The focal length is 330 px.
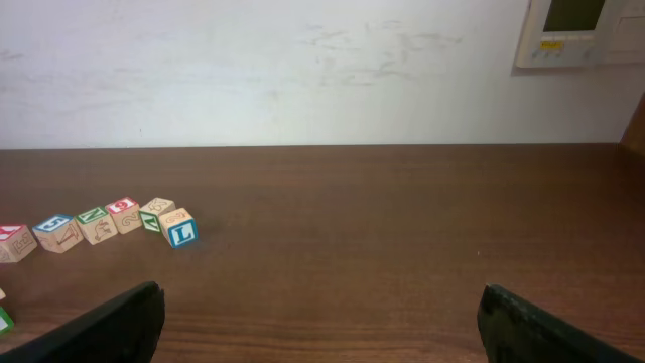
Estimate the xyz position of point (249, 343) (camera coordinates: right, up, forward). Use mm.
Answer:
(-58, -135, 270)

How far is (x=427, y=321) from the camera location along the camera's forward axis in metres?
0.29

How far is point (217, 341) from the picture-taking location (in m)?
0.27

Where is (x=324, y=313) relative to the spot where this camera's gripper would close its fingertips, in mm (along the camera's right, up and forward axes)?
(4, -86, 202)

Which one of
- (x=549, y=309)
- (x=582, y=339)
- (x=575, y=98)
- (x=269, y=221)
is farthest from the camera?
(x=575, y=98)

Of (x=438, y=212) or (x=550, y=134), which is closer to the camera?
(x=438, y=212)

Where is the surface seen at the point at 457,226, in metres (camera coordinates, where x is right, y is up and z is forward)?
(0.171, -0.057, 0.406)

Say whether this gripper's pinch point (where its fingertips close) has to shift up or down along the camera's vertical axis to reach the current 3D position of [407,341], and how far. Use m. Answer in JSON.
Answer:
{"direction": "down", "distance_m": 0.099}

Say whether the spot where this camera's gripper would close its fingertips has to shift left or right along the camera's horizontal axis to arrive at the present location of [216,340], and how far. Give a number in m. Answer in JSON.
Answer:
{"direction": "left", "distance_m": 0.087}

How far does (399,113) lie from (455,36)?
6.08 inches

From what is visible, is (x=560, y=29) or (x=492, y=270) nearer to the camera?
(x=492, y=270)

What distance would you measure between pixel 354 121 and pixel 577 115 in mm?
422

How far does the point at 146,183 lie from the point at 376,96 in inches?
16.48

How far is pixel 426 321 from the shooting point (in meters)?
0.29

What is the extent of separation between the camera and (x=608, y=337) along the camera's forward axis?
0.27 metres

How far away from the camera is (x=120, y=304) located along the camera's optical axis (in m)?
0.08

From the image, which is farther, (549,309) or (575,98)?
(575,98)

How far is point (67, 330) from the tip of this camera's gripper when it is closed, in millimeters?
59

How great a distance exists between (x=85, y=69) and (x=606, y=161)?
92.6cm

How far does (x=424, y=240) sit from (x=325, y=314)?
15.6 cm

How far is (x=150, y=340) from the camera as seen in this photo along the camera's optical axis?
0.09 m

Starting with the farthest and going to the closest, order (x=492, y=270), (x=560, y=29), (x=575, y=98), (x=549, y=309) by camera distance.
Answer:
1. (x=575, y=98)
2. (x=560, y=29)
3. (x=492, y=270)
4. (x=549, y=309)

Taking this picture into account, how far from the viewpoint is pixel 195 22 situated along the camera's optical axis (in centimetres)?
54.0

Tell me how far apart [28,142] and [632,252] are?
38.81 inches

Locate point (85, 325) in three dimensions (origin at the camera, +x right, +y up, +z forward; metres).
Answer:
(-0.048, -0.030, 0.066)

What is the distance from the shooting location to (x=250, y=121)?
623mm

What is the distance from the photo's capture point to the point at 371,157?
1.932ft
